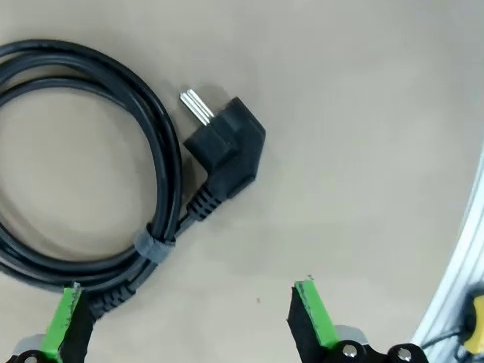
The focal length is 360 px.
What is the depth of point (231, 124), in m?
0.168
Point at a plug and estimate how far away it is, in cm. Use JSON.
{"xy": [226, 145], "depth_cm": 16.9}
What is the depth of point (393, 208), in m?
0.209
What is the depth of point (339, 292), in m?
0.226
